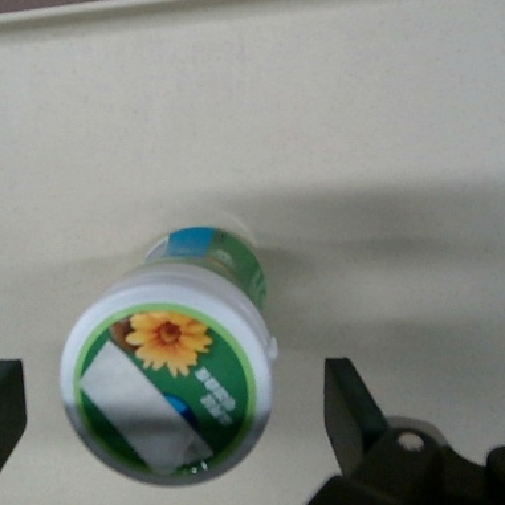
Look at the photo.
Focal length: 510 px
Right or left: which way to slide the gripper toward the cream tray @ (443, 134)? right
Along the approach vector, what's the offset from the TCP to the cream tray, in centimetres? 4.9 cm
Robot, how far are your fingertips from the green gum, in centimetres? 2.7 cm
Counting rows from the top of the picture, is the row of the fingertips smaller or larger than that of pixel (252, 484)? smaller
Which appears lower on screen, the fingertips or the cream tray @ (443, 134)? the fingertips
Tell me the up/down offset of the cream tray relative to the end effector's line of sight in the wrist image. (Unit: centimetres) up 6.8 cm
